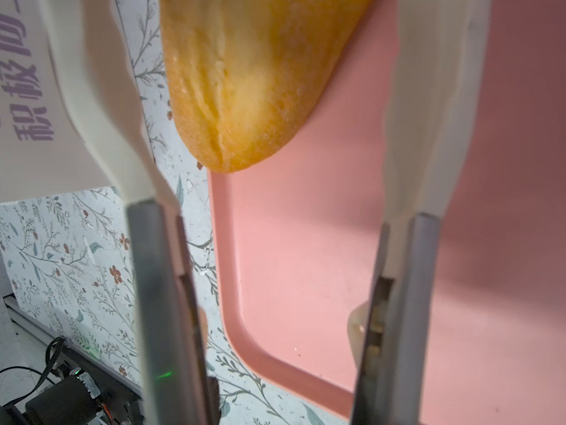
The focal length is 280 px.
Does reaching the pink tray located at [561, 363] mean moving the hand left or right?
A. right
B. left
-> A.
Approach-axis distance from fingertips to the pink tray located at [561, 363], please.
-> 1.3 cm
